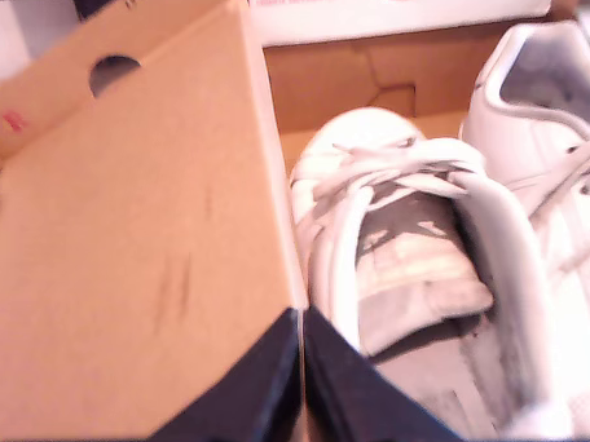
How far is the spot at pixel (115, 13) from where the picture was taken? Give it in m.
0.360 metres
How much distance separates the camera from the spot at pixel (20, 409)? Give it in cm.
23.0 centimetres
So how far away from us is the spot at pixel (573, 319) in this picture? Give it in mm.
243 millimetres
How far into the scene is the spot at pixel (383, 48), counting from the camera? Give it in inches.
15.8 inches
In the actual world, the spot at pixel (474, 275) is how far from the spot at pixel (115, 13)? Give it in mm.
264 millimetres
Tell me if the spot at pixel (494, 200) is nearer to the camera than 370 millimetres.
yes
